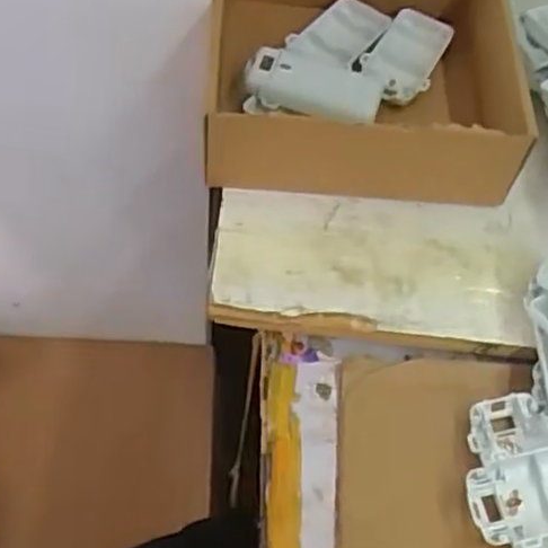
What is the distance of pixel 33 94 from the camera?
0.552 meters

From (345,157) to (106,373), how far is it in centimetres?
49.2

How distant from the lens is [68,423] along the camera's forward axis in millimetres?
865

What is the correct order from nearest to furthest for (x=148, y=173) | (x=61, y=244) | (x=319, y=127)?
(x=319, y=127) → (x=148, y=173) → (x=61, y=244)

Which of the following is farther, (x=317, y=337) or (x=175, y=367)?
(x=175, y=367)

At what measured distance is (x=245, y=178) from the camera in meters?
0.511

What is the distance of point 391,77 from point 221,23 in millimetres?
142

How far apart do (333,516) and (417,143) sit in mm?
226

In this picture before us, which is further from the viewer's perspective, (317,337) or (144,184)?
(144,184)

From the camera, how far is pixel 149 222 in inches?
26.99

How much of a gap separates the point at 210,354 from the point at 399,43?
0.441 metres

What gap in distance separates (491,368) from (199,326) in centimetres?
44.2

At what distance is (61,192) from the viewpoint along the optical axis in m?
0.645

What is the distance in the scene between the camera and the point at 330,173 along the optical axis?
20.10 inches

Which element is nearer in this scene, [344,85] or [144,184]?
[344,85]

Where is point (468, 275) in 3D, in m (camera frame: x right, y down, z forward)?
(0.126, 0.001, 0.509)

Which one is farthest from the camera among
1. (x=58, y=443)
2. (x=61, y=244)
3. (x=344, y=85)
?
(x=58, y=443)

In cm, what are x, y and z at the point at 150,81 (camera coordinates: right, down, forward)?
(-8.5, -13.2, 55.6)

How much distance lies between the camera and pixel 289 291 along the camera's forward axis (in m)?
0.485

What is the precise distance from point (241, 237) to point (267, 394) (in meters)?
0.101

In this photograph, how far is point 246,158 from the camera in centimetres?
49.6

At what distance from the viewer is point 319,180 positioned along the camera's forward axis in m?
0.517

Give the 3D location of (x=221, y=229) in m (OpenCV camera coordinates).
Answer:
(-0.033, -0.028, 0.504)
